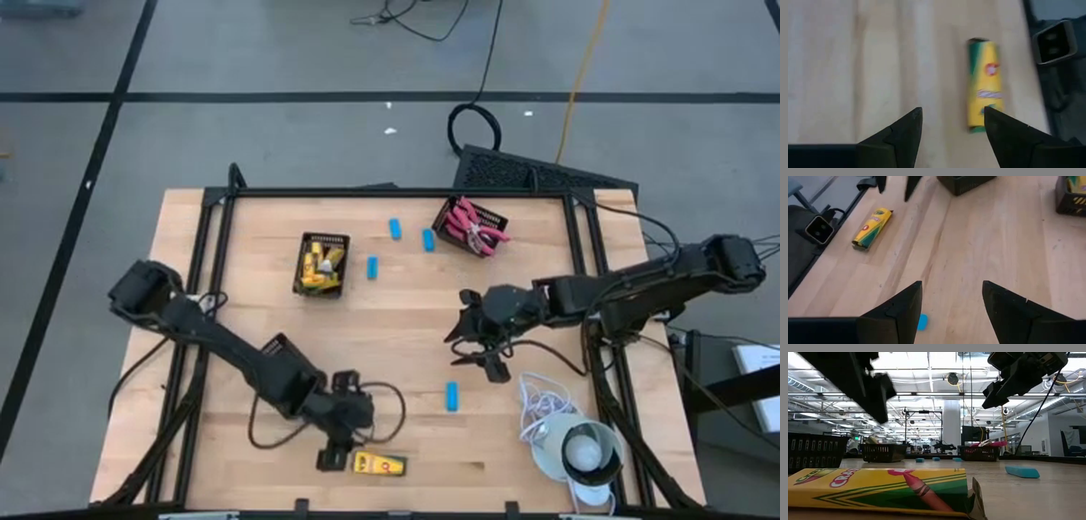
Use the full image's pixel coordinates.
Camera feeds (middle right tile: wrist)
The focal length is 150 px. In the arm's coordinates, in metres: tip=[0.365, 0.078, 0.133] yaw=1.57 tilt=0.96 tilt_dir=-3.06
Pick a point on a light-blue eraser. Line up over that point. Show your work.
Light-blue eraser: pixel (923, 321)
Where the gripper would land: (956, 325)
Gap right in the picture ≈ -0.046 m
Gap up in the picture ≈ 0.003 m
Picture right, in the arm's axes = (cos(yaw), sin(yaw)) = (cos(1.57), sin(1.57)) = (0.001, 1.000)
Picture up, in the arm's axes = (-sin(yaw), cos(yaw)) = (-1.000, 0.001)
Move = gap right × picture right + gap up × picture up = -0.046 × (0.001, 1.000) + 0.003 × (-1.000, 0.001) = (-0.003, -0.046) m
New position = tip + move = (0.365, 0.078) + (-0.003, -0.046) = (0.362, 0.032) m
Distance to move = √((-0.003)² + (-0.046)²) = 0.046 m
Lined up before the move (within 0.02 m)? 0.046 ≥ 0.02, so no
